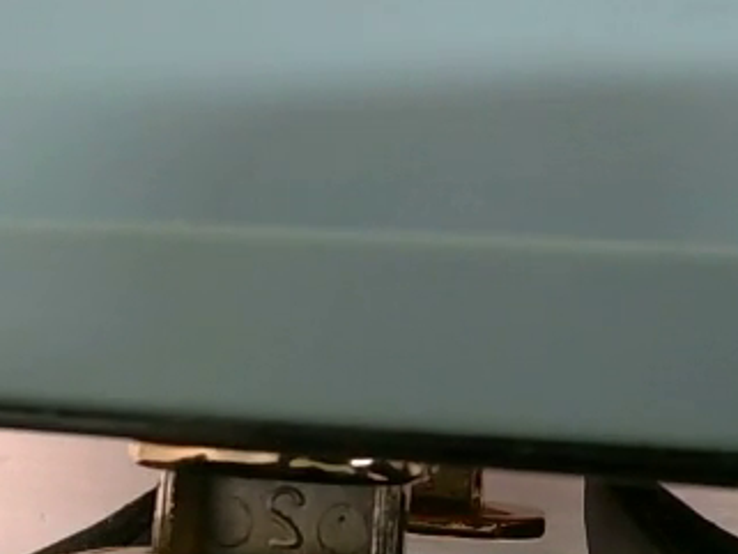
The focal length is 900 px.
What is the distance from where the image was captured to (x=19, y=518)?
0.194m

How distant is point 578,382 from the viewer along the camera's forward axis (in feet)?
0.135

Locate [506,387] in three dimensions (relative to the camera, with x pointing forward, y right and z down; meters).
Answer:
(0.042, 0.006, 0.005)

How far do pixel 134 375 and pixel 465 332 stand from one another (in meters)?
0.016

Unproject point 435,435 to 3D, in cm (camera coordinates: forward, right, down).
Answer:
(4.2, 0.3, 0.7)

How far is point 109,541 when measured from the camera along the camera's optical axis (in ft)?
0.355

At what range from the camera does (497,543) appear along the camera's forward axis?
0.172 meters

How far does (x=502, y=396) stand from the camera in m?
0.042

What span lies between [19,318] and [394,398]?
19mm

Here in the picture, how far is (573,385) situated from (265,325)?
0.015m

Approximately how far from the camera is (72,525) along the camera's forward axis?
0.191 meters

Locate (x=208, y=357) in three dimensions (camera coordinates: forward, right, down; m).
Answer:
(0.045, -0.008, 0.004)

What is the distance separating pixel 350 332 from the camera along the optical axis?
44 millimetres

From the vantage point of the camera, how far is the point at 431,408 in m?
0.042

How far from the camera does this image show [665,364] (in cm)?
4.1
